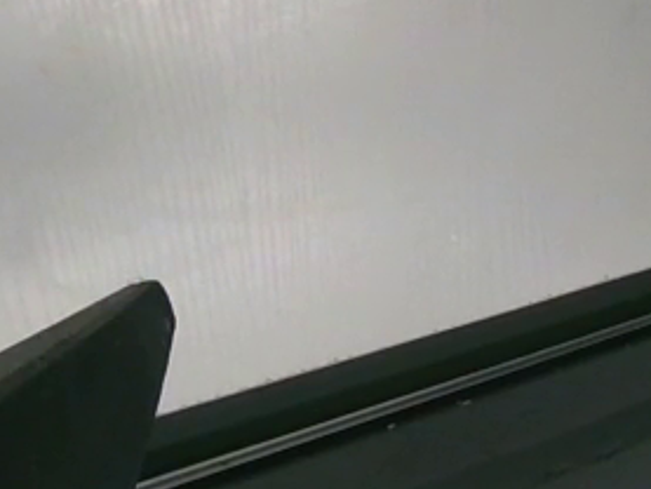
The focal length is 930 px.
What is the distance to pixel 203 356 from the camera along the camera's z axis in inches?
14.74

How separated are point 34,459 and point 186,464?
288 millimetres

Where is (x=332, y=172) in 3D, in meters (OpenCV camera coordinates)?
(0.004, -0.029, 0.374)

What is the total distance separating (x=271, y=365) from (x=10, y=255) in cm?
11.2

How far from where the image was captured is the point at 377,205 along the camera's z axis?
0.388 meters

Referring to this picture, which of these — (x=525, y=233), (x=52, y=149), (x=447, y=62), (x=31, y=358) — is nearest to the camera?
(x=31, y=358)

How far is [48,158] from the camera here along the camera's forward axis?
328mm

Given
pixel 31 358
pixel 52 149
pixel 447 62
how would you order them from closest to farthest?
pixel 31 358, pixel 52 149, pixel 447 62

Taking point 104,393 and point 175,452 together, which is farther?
point 175,452

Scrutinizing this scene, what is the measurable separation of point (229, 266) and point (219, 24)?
0.093 m

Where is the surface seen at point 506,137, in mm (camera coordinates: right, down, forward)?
(81, -48, 405)

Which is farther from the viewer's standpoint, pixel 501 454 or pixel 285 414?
pixel 501 454

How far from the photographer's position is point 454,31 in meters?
0.379

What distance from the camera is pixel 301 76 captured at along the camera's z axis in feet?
1.171

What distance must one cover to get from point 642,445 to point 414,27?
27.5 centimetres

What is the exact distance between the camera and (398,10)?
0.365 metres

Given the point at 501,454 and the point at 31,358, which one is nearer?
the point at 31,358

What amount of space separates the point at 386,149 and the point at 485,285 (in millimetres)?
87

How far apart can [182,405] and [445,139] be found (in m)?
0.152

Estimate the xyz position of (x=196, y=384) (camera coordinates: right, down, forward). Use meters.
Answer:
(-0.050, 0.055, 0.376)

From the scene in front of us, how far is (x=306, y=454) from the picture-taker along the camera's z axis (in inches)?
16.03

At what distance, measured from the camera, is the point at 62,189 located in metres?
0.333

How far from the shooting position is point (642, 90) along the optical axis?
0.430 metres
